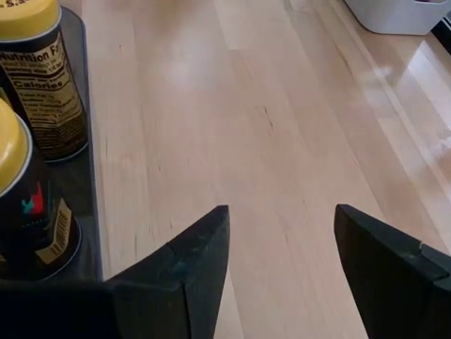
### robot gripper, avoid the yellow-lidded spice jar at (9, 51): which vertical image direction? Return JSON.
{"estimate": "down"}

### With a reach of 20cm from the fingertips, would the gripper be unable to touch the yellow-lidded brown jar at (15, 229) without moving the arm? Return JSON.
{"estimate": false}

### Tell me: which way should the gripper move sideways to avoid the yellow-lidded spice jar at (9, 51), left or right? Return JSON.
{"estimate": "right"}

